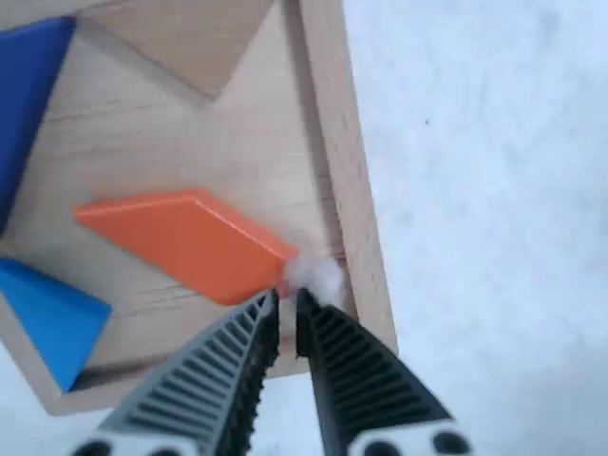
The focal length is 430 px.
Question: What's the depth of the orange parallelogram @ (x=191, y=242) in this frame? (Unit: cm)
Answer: About 12.3 cm.

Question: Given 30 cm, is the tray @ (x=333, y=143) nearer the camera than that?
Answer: Yes.

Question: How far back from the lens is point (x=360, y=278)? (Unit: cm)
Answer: About 12.9 cm.

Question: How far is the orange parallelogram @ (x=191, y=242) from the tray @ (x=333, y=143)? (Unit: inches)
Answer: About 1.9 in.

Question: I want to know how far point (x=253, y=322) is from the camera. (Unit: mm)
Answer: About 108 mm.

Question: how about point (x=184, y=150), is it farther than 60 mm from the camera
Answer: Yes.

